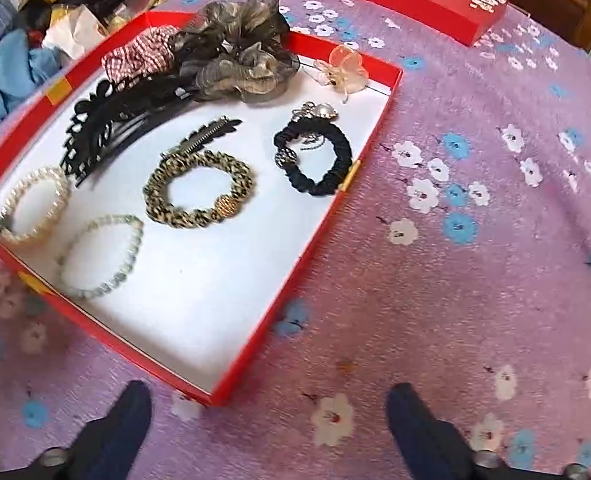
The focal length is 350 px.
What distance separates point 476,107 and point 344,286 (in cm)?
22.3

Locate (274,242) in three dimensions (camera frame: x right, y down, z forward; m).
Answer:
(-0.012, 0.001, 0.200)

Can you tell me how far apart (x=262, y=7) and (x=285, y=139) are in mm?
115

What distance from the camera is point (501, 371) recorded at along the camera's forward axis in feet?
0.563

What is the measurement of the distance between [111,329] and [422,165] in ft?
0.749

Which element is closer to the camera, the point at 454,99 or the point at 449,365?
the point at 449,365

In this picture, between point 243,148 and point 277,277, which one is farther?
point 243,148

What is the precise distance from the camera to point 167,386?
6.41 inches

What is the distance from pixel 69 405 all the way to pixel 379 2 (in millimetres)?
511

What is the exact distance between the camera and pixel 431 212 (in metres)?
0.220

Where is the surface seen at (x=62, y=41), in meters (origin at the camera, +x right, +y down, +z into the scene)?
(-0.549, -0.521, 0.630)

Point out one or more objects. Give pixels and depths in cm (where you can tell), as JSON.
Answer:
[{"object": "shallow red box", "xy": [251, 353], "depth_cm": 17.2}, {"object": "pale bead bracelet", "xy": [100, 255]}, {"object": "leopard scrunchie", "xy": [199, 196], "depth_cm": 21.1}, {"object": "green bead", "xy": [120, 279], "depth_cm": 18.6}, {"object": "cloth", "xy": [533, 267], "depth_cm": 20.6}, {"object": "grey ruffled scrunchie", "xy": [243, 46], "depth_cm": 23.4}]

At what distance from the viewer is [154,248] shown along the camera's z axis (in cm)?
19.5

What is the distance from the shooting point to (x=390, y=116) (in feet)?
0.857

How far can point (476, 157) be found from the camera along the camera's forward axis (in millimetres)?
249

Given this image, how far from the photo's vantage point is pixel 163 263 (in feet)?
0.628

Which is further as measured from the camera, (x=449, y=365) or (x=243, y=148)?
(x=243, y=148)

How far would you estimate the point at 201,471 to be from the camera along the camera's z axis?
0.142 m
